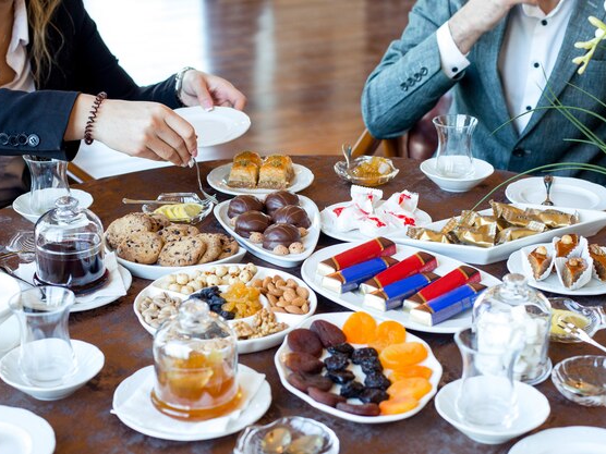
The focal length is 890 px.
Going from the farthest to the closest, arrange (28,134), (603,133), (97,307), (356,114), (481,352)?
1. (356,114)
2. (603,133)
3. (28,134)
4. (97,307)
5. (481,352)

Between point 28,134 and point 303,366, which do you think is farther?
point 28,134

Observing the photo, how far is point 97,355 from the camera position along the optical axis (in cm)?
135

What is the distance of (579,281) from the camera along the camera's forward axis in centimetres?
158

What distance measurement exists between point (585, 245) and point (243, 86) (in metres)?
4.43

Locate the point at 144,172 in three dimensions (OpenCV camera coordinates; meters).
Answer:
(-0.40, -0.14, 2.24)

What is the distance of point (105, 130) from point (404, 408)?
0.97m

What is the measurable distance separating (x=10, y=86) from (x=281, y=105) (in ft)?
10.6

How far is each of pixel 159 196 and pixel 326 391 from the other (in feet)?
3.00

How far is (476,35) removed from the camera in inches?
94.0

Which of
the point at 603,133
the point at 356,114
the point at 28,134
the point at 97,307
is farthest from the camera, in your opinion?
the point at 356,114

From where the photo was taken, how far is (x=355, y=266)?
1604mm

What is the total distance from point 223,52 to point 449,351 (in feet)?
18.2

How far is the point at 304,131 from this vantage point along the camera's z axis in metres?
5.07

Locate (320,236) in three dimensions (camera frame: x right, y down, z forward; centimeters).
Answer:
(4, 2, 187)

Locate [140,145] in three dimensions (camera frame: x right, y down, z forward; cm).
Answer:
(-34, -17, 184)

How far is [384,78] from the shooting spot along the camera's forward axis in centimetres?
257

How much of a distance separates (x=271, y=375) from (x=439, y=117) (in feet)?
3.19

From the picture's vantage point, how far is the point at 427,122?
3057mm

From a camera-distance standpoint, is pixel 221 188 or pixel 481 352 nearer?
pixel 481 352

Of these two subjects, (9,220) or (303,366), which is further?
(9,220)

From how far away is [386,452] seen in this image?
3.84 feet

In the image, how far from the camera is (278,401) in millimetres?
1281
